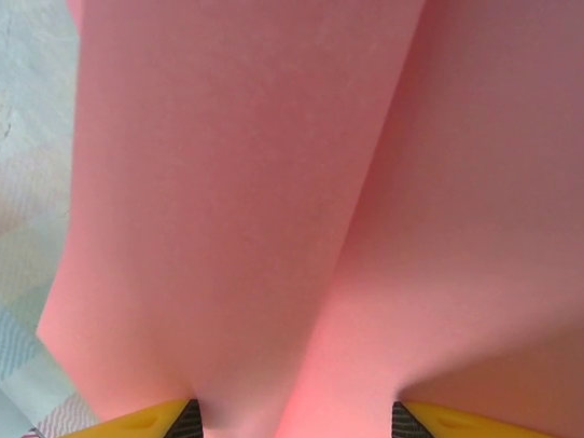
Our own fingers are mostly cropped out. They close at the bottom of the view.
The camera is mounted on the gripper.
[request] Find the gripper displacement, left-right and up-down in the camera view, that aligns it with the pink sheet seen at [483, 290].
[A] right 26 mm, up 42 mm
[B] right 26 mm, down 42 mm
[C] left 26 mm, down 42 mm
[D] left 26 mm, up 42 mm
[reply] A
[request] please estimate depth for the pink sheet seen at [483, 290]
[A] 130 mm
[B] 279 mm
[C] 61 mm
[reply] C
